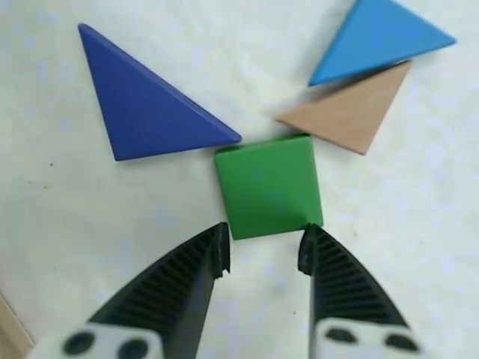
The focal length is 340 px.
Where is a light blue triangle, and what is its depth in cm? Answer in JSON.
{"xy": [374, 37], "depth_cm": 10.4}
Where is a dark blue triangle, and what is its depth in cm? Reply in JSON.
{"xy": [143, 105], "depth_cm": 11.7}
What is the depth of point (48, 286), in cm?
15.4
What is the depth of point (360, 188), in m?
0.129
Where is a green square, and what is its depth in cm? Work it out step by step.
Pixel: (269, 182)
Endpoints: (222, 195), (317, 179)
Size in pixels = √((317 − 222)² + (195 − 179)²) = 96 px
True size ≈ 3.5 cm
Distance from the camera = focal length × true size / size in pixels = 340 × 3.5 / 96 = 12.4 cm
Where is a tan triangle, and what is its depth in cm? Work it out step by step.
Pixel: (349, 112)
Endpoints: (342, 88), (368, 149)
Size in pixels = √((368 − 342)² + (149 − 88)²) = 66 px
True size ≈ 2.3 cm
Distance from the camera = focal length × true size / size in pixels = 340 × 2.3 / 66 = 11.8 cm
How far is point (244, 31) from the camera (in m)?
0.115
